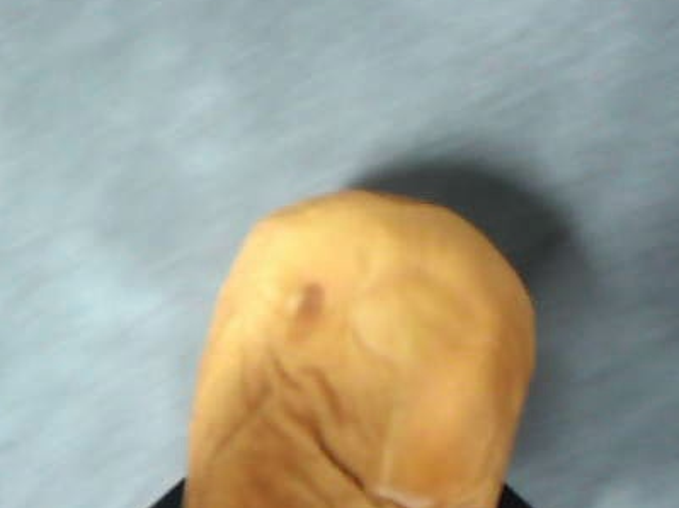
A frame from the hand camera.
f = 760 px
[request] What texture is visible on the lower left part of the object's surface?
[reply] Wrinkles and creases
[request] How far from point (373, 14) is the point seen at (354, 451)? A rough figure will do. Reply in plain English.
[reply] The distance from the point seen at (354, 451) to point (373, 14) is 8 cm.
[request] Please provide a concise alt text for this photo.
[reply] A rounded, orange-tan object casts a dark shadow on a blurry grey-blue surface.
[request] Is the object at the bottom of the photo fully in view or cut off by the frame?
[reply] It is cut off by the bottom edge of the frame.
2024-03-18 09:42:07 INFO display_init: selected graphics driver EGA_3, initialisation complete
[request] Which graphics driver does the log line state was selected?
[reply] The selected graphics driver was EGA_3.
